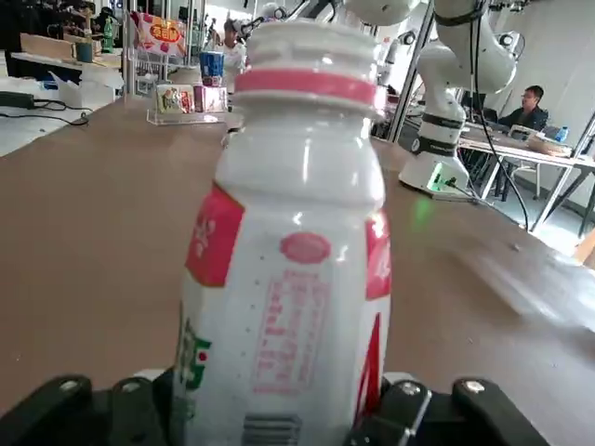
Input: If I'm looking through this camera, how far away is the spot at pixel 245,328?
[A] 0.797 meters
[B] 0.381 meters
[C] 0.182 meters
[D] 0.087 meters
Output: [D]
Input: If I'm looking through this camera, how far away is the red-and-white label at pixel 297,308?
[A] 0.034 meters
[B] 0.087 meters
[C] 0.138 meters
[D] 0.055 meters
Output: [B]
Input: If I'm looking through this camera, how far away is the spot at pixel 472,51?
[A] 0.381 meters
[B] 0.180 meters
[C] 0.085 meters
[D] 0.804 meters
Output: [D]
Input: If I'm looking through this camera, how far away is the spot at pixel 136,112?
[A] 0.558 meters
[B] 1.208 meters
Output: [B]
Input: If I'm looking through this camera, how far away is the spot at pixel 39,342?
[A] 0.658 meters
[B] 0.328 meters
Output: [B]
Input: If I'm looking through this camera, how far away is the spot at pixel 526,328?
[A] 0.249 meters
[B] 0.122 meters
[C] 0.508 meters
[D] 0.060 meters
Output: [C]
